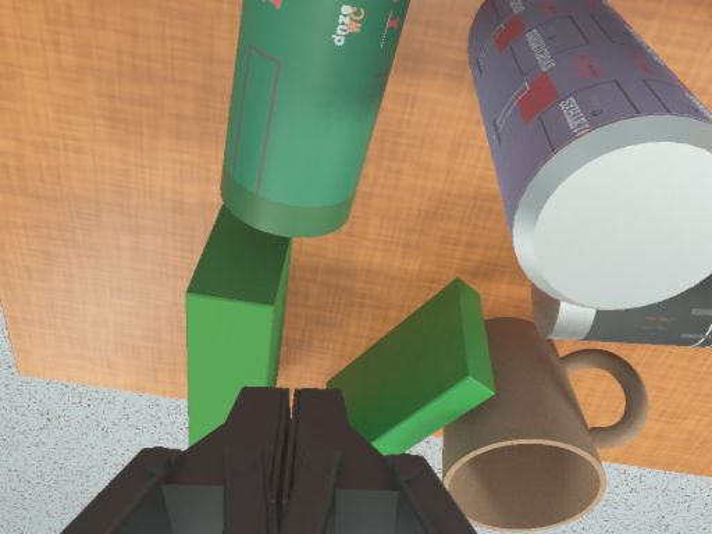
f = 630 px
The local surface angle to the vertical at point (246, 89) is 42 deg.
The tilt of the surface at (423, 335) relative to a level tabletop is 90 deg.
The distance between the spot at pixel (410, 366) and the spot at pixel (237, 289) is 10.0 cm.
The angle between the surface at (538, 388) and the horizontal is 86 deg.
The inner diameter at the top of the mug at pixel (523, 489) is 6.8 cm.
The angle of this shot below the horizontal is 52 deg.
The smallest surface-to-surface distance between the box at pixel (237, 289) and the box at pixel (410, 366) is 2.9 cm.
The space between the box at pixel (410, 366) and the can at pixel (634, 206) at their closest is 9.4 cm.
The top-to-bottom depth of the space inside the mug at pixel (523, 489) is 7.8 cm.
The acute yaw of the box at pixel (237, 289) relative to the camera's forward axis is 5 deg.
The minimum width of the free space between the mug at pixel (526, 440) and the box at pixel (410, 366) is 0.7 cm.
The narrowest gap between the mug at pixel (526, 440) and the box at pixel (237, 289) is 8.7 cm.
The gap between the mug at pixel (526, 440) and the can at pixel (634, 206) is 11.4 cm.
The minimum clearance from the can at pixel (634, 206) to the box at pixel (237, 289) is 10.4 cm.
